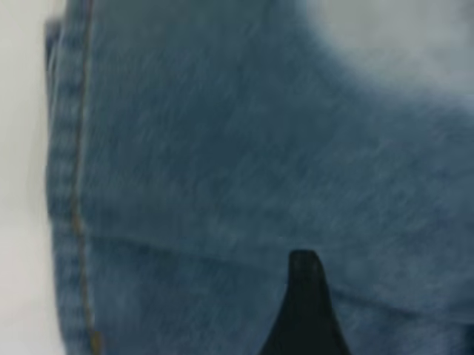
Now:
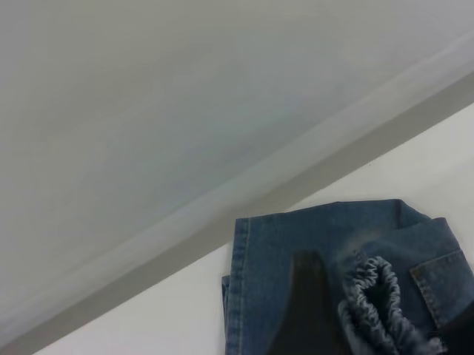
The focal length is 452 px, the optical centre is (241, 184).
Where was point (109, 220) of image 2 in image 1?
out of view
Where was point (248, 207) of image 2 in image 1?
out of view
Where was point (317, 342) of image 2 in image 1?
on the gripper
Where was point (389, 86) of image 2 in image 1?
out of view
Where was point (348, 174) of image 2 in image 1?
out of view
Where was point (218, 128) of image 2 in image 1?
out of view
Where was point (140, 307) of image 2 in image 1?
out of view
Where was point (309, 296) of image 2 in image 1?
on the gripper
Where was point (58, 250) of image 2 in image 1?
out of view
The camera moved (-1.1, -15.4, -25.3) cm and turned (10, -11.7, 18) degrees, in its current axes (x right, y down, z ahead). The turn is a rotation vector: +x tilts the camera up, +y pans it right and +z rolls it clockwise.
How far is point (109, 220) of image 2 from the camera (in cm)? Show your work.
Match in image 1: out of view, so can't triangulate
Estimated depth ≈ 47.8 cm
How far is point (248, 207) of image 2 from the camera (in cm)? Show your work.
Match in image 1: out of view, so can't triangulate
Estimated depth ≈ 59.4 cm
